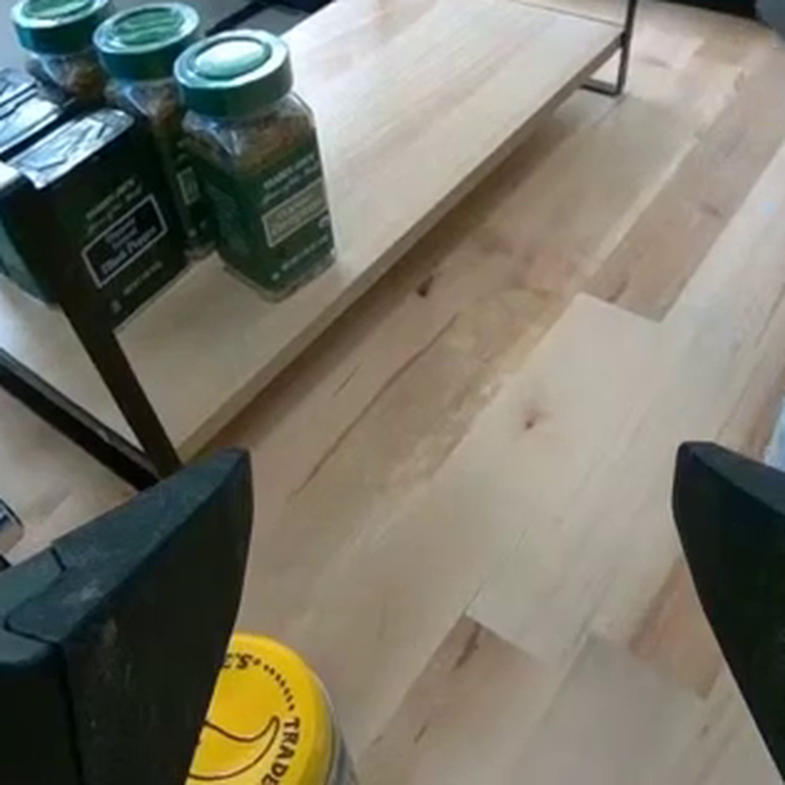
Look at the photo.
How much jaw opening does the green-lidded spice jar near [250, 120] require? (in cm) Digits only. 4.9
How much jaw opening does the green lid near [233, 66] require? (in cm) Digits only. 4.3
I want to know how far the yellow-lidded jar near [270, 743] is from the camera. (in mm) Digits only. 183
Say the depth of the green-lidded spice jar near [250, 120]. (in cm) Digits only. 31.4
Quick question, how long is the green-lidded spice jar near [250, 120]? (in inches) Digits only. 4.4
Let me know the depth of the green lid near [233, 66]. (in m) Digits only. 0.307
